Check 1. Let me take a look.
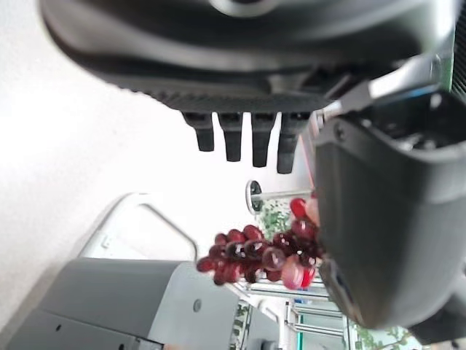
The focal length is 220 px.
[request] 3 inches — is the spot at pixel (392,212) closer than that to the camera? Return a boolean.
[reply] true
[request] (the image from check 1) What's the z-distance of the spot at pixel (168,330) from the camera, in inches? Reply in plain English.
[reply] The depth of the spot at pixel (168,330) is 15.1 inches.
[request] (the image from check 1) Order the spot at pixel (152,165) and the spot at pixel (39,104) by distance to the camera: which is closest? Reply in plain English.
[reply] When the spot at pixel (152,165) and the spot at pixel (39,104) are compared by distance to the camera, the closer is the spot at pixel (39,104).
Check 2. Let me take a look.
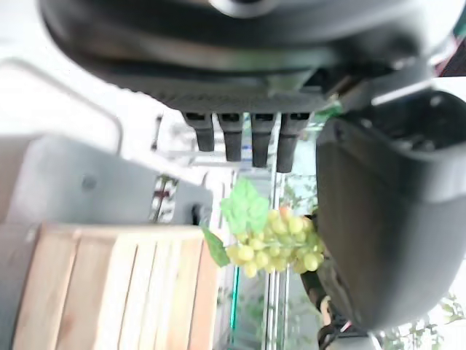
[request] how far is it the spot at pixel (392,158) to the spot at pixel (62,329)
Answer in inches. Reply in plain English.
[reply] Going straight from the spot at pixel (392,158) to the spot at pixel (62,329) covers 15.3 inches.
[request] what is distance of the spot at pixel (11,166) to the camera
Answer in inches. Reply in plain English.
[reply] The spot at pixel (11,166) has a depth from the camera of 11.6 inches.
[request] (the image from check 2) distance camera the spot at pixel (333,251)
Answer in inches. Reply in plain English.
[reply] The range from the camera to the spot at pixel (333,251) is 3.0 inches.
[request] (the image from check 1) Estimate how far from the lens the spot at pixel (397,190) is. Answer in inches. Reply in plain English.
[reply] The range from the camera to the spot at pixel (397,190) is 1.9 inches.
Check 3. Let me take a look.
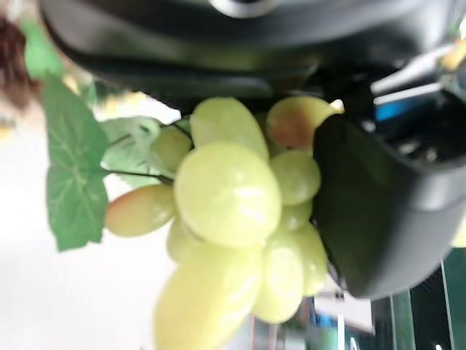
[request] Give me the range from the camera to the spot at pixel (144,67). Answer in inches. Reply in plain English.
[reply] The distance from the camera to the spot at pixel (144,67) is 2.2 inches.
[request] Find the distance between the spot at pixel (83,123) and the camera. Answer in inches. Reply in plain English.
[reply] Seen from the camera, the spot at pixel (83,123) lies at a depth of 3.0 inches.
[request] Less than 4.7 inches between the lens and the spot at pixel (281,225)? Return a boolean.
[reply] true
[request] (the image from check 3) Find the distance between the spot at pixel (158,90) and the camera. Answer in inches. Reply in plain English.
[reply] Measured from the camera, the spot at pixel (158,90) is 2.5 inches away.
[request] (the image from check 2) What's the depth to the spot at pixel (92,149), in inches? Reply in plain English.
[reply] The estimated depth of the spot at pixel (92,149) from the camera is 15.4 inches.
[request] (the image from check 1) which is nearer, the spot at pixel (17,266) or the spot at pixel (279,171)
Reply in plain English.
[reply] Looking at the spot at pixel (17,266) and the spot at pixel (279,171), the camera sits closer to the spot at pixel (279,171).
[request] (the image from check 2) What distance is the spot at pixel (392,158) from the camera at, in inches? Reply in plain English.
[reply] Seen from the camera, the spot at pixel (392,158) lies at a depth of 1.9 inches.
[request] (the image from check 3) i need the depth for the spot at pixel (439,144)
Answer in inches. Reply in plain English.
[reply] The distance from the camera to the spot at pixel (439,144) is 1.9 inches.
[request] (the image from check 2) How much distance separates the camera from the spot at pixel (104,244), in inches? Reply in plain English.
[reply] The z-distance from the camera to the spot at pixel (104,244) is 11.3 inches.
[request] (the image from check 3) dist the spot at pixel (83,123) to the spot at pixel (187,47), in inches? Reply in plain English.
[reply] The spot at pixel (83,123) and the spot at pixel (187,47) sit about 2.0 inches from each other.
